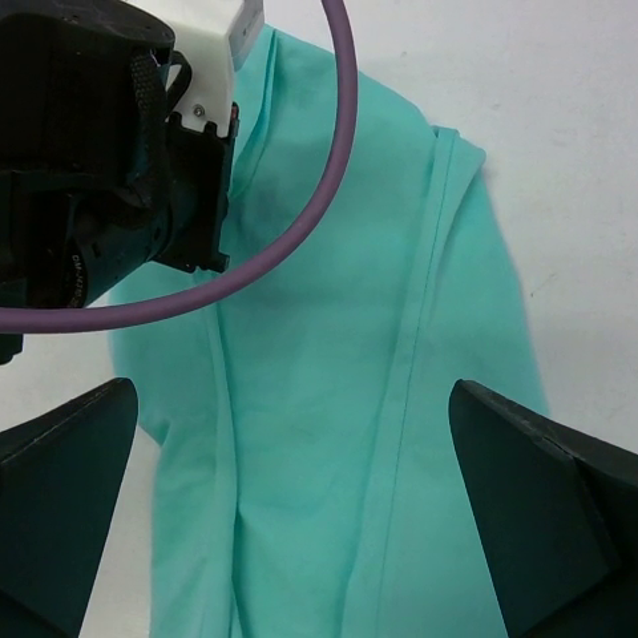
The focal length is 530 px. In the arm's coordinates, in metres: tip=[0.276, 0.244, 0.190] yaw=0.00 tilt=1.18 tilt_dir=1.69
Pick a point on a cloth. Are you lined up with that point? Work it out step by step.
Cloth: pixel (314, 515)
Where the gripper would land if lowered vertically: (369, 432)
Gap right in the picture ≈ -0.035 m
Gap up in the picture ≈ -0.049 m
Picture right, in the arm's axes = (cos(yaw), sin(yaw)) = (cos(0.00), sin(0.00)) = (1.000, 0.000)
Picture up, in the arm's axes = (-sin(yaw), cos(yaw)) = (0.000, 1.000)
Move = gap right × picture right + gap up × picture up = -0.035 × (1.000, 0.000) + (-0.049) × (0.000, 1.000) = (-0.035, -0.049) m
Goal = tip + move = (0.276, 0.244) + (-0.035, -0.049) = (0.241, 0.195) m
Length of the move = √((-0.035)² + (-0.049)²) = 0.060 m
Lined up (within 0.02 m)? 0.060 ≥ 0.02, so no
